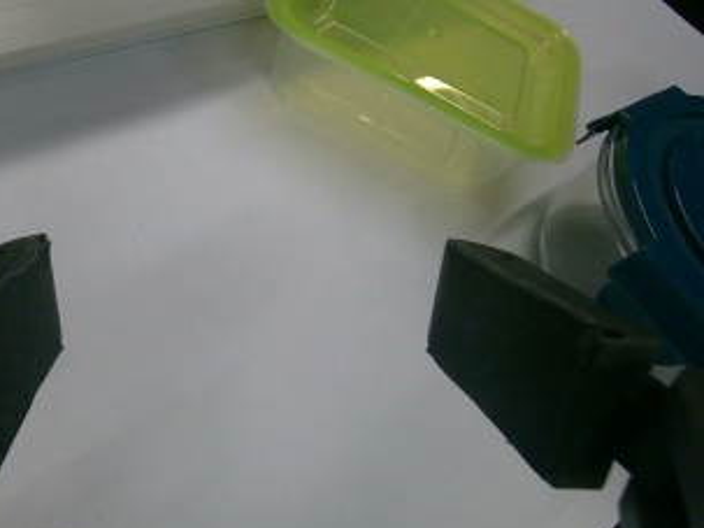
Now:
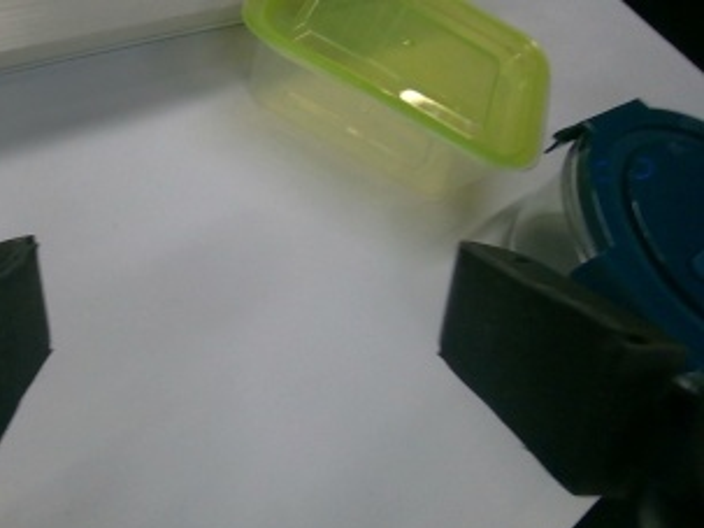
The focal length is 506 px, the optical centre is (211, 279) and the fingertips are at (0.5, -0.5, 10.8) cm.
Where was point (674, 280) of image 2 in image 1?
out of view
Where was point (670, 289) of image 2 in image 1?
out of view
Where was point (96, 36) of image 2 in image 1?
[116, 31]
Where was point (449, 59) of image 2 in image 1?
[475, 48]
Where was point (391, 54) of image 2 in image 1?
[416, 45]
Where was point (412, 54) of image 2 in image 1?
[437, 44]
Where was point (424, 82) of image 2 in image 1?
[450, 73]
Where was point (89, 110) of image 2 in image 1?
[108, 107]
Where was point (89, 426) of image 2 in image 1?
[102, 419]
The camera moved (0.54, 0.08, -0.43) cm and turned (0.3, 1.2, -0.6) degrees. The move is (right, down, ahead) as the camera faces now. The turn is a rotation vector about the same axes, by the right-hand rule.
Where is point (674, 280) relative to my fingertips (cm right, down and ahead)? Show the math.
Same point in image 1: out of view, so can't triangulate
Depth by eye ~ 18.9 cm
Right of the camera ~ 17.5 cm
Down from the camera ~ 0.0 cm
From the fingertips = (right, down, depth) - fingertips = (17.5, 0.0, 18.9) - (0.5, -0.5, 10.8) = (17.0, 0.5, 8.1) cm
Between the fingers? no
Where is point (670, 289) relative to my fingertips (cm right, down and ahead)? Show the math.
Same point in image 1: out of view, so can't triangulate
Depth by eye ~ 18.8 cm
Right of the camera = (x - centre x) * depth / focal length = (670 - 211) * 18.8 / 506 = 17.1 cm
Down from the camera = (y - centre y) * depth / focal length = (289 - 279) * 18.8 / 506 = 0.4 cm
From the fingertips = (right, down, depth) - fingertips = (17.1, 0.4, 18.8) - (0.5, -0.5, 10.8) = (16.6, 0.9, 8.0) cm
Between the fingers? no
